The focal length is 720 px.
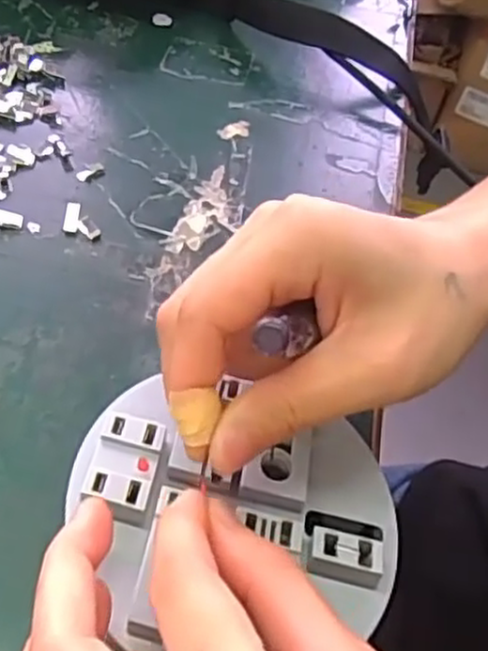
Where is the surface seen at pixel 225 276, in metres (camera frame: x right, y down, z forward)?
(-0.006, -0.015, 0.212)

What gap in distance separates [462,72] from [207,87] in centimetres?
124.6

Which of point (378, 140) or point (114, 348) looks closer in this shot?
point (114, 348)

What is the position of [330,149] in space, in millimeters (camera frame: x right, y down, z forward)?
(48, -97, 392)

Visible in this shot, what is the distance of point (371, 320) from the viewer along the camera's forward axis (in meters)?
0.223

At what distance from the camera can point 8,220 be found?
324mm

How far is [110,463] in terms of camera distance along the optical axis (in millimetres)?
241

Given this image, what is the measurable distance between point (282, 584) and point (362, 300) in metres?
0.079

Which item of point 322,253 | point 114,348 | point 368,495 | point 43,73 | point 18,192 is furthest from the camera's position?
point 43,73

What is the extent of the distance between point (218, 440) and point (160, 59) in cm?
29.6

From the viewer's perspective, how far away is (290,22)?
1.385ft

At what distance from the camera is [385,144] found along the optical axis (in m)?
0.403

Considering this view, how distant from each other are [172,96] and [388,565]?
27.5 cm

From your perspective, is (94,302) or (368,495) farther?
(94,302)

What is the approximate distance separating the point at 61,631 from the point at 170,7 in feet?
1.343

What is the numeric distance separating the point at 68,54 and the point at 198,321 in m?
0.289

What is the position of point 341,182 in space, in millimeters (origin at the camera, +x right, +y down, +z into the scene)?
(51, -76, 377)

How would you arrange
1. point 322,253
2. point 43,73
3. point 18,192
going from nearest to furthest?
point 322,253 → point 18,192 → point 43,73

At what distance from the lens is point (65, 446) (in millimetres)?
263

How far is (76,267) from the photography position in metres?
0.318

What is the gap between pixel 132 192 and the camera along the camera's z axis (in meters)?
0.351

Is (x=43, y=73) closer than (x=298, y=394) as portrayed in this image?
No

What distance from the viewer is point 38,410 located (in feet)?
0.887
